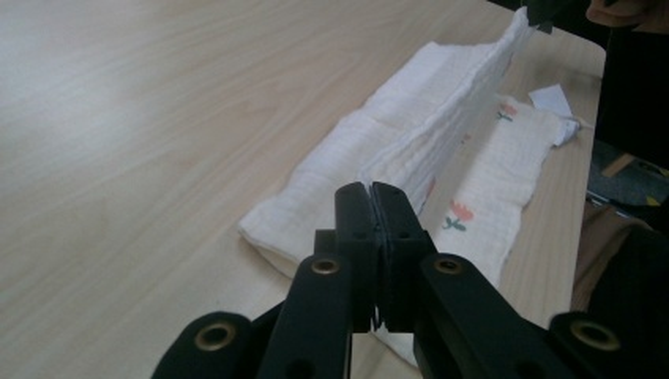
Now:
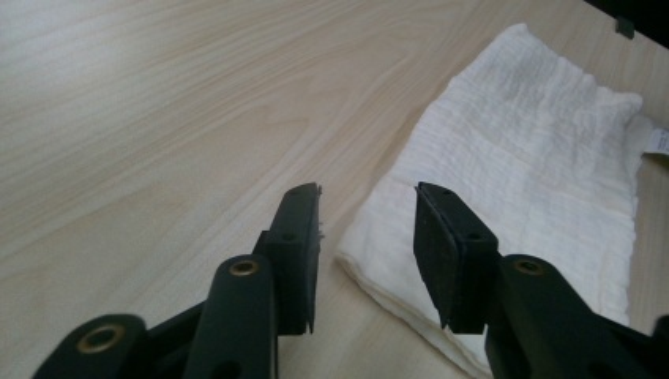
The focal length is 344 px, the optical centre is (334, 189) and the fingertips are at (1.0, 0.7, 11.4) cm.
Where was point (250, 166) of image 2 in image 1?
[235, 138]
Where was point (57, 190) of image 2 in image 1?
[108, 158]
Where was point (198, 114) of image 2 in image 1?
[197, 110]
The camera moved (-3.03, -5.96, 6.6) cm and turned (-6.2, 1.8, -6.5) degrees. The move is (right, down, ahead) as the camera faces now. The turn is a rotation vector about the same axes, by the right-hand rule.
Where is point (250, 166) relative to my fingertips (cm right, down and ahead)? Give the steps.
Same point in image 1: (235, 138)
Lens distortion: small
Corrected for the turn = (235, 138) rotated by (6.2, -1.8, 6.5) degrees = (229, 87)
Shift in y = 87 - 166 = -79 px
Pixels from centre = 87 - 189 = -102 px
Depth = (focal length × move down - pixels from centre × move ahead) / shift = (344 × (-5.96) - (-102) × 6.6) / (-79) = (-2050.24 - (-673.2)) / (-79) = -1377.04 / (-79) = 17.4 cm
Right of the camera = (x - centre x) × depth / focal length = (250 - 334) × 17.4 / 344 = -4.2 cm
Down from the camera = (y - centre y) × depth / focal length = (166 - 189) × 17.4 / 344 = -1.2 cm
Offset = (right, down, depth) - fingertips = (-4.2, -1.2, 17.4) - (1.0, 0.7, 11.4) = (-5.2, -1.9, 6.0) cm
Would the fingertips close on that exact spot? no
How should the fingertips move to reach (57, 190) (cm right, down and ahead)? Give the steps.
Same point in image 1: (108, 158)
Lens distortion: small
Corrected for the turn = (108, 158) rotated by (6.2, -1.8, 6.5) degrees = (95, 92)
Shift in y = 92 - 190 = -98 px
Pixels from centre = 92 - 189 = -97 px
Depth = (focal length × move down - pixels from centre × move ahead) / shift = (344 × (-5.96) - (-97) × 6.6) / (-98) = (-2050.24 - (-640.2)) / (-98) = -1410.04 / (-98) = 14.4 cm
Right of the camera ≈ -11.8 cm
Down from the camera ≈ 0.0 cm
Offset = (right, down, depth) - fingertips = (-11.8, 0.0, 14.4) - (1.0, 0.7, 11.4) = (-12.8, -0.7, 3.0) cm
Would the fingertips close on that exact spot? no
